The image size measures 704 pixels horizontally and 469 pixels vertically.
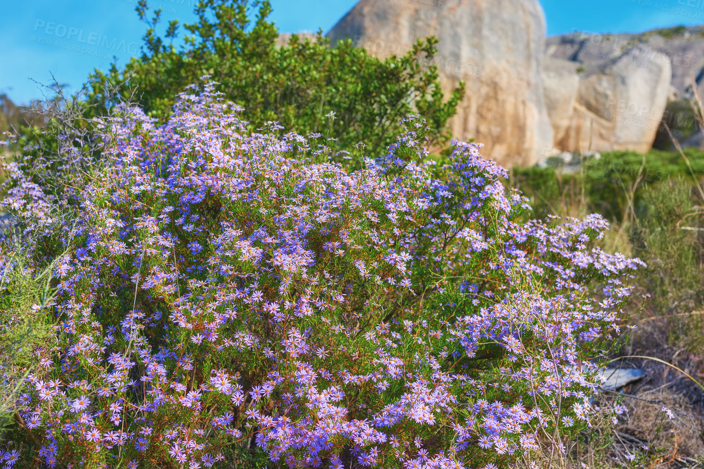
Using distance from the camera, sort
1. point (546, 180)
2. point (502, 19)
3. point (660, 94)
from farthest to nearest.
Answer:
point (660, 94) > point (502, 19) > point (546, 180)

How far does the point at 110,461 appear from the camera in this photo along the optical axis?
2670 mm

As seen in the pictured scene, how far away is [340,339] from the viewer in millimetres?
2885

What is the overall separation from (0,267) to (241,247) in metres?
1.43

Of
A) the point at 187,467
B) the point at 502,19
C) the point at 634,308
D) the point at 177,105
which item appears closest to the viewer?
the point at 187,467

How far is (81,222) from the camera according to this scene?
11.5 feet

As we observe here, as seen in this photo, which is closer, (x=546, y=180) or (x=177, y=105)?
(x=177, y=105)

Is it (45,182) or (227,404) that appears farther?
(45,182)

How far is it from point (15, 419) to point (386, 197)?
7.26ft

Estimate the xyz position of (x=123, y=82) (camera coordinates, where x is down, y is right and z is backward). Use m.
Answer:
(-1.44, -2.17, -5.67)

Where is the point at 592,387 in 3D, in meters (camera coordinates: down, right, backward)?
(0.78, 1.23, -3.18)

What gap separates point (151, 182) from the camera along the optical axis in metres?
3.62

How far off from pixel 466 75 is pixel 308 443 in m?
10.5

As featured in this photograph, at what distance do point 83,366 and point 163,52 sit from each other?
174 inches

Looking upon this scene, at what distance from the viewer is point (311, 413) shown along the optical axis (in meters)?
2.63

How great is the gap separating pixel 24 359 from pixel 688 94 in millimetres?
46592

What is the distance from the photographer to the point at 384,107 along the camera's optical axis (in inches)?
234

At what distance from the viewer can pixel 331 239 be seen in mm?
3378

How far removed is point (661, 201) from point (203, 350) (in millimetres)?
5433

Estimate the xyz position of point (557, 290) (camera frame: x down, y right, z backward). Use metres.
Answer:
(0.35, 1.29, -3.90)

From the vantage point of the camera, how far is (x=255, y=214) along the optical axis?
11.2 feet

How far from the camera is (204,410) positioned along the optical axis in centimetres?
286

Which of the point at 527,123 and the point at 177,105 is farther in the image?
the point at 527,123
